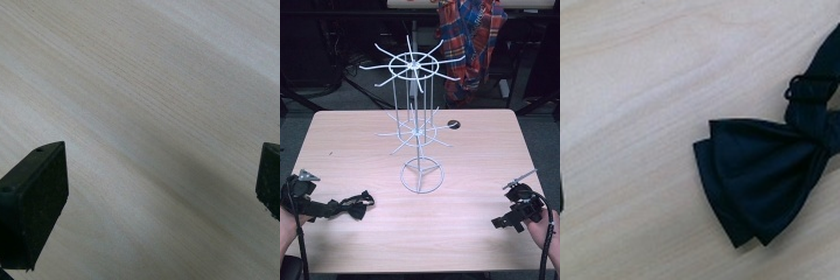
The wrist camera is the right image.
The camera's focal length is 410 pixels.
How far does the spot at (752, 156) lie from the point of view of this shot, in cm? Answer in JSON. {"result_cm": 17.4}
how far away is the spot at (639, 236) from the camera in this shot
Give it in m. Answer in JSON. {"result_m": 0.180}
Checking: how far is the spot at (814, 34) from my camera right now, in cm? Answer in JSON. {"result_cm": 19.1}
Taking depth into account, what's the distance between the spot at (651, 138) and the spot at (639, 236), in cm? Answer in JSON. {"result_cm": 4.4}
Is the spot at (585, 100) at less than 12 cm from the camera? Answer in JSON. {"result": false}
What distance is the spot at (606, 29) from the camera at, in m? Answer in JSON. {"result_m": 0.205}
